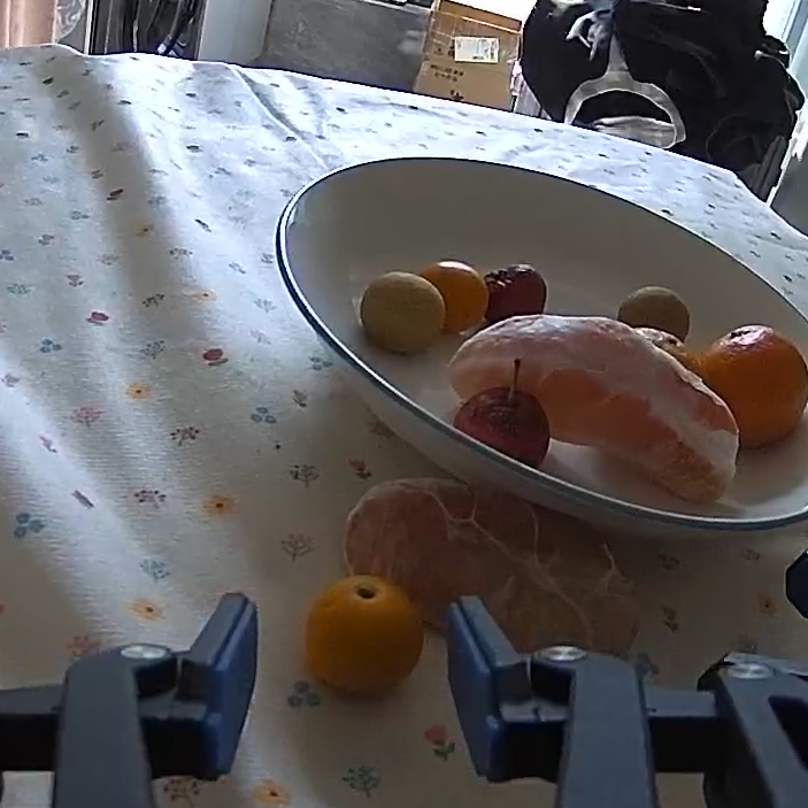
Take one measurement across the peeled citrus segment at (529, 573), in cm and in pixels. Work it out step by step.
True size ≈ 7.5 cm
Endpoints: (344, 532), (637, 597)
Apparent size = sqrt((637 - 344)^2 + (597 - 532)^2) = 300 px
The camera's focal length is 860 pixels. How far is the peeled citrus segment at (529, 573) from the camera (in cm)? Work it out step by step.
Distance = focal length * true size / apparent size = 860 * 7.5 / 300 = 21.5 cm
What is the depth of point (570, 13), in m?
1.203
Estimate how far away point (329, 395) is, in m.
0.266
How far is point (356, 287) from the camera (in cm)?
29.1
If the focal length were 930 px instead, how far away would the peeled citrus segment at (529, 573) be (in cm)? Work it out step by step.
Distance = focal length * true size / apparent size = 930 * 7.5 / 300 = 23.2 cm
